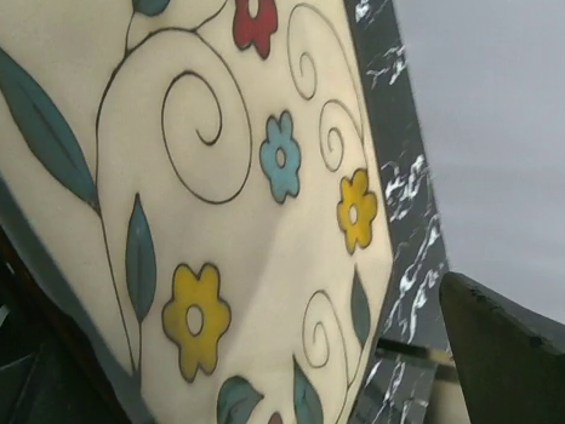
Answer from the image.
Q1. Looking at this photo, is the surface at x=504, y=385 or the surface at x=507, y=171 farther from where the picture was taken? Reply in plain English.
A1. The surface at x=507, y=171 is further.

Q2. At what distance from the camera does the surface at x=491, y=330 appear? Reply in plain English.
A2. It's roughly 0.11m from the lens.

Q3. For this photo, is the surface at x=103, y=161 or the surface at x=251, y=311 closer to the camera? Reply in plain English.
A3. The surface at x=103, y=161 is in front.

Q4. Which is nearest the camera out of the surface at x=58, y=136 and the surface at x=538, y=162? Reply in plain English.
A4. The closer one is the surface at x=58, y=136.

Q5. Say how far the surface at x=507, y=171 is from the surface at x=538, y=162. Reply in plain English.
A5. It's about 0.03m.

